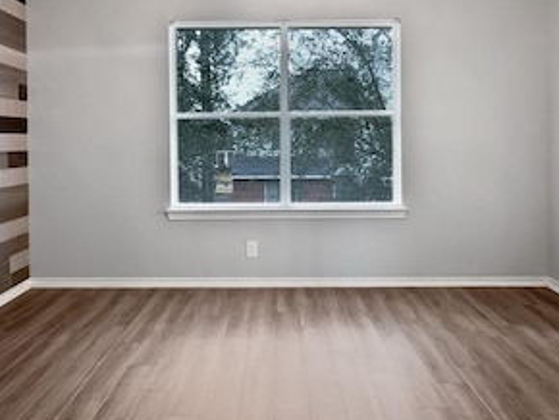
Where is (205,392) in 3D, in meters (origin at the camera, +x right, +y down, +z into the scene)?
(-0.34, 0.83, 2.56)

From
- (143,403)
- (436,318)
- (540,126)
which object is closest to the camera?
(143,403)

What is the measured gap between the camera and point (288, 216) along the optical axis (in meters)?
4.35

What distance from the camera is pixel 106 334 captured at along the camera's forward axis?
3.35 meters

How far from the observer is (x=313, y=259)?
4383mm

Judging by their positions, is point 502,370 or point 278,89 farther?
point 278,89

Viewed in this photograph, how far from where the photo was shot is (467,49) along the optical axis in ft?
13.9

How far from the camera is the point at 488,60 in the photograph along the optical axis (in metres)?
4.23

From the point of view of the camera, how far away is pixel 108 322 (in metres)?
3.56

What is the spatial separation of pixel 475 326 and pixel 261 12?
9.13 ft

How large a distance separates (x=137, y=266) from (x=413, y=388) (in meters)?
2.55

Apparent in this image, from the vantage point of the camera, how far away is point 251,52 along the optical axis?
4306 mm

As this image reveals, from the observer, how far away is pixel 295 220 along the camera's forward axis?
436 centimetres

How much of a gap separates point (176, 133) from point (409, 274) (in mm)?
2197

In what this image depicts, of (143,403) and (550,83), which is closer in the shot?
(143,403)

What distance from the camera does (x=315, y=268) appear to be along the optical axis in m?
4.39

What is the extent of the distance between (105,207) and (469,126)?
118 inches

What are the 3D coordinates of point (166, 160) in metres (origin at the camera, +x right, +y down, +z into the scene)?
(-0.91, -0.41, 4.31)

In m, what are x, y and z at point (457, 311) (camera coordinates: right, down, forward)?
(1.22, 0.67, 3.76)

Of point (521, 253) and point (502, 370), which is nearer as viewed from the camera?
point (502, 370)

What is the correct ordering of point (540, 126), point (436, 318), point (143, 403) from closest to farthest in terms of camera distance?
point (143, 403), point (436, 318), point (540, 126)

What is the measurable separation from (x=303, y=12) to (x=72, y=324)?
2.85 m

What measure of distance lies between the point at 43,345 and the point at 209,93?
7.35 ft
